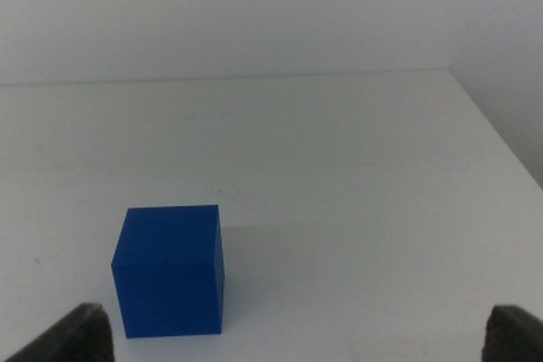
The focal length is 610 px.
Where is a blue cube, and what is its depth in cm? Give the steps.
Pixel: (168, 265)
Edge pixels: (164, 207), (171, 335)
Span in pixels = √((171 - 164)² + (335 - 207)²) = 128 px
Real span ≈ 6.7 cm
Depth = focal length × real span / span in pixels = 610 × 6.7 / 128 = 31.9 cm
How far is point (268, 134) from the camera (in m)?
0.520
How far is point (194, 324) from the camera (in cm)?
31.9
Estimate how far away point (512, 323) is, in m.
0.106
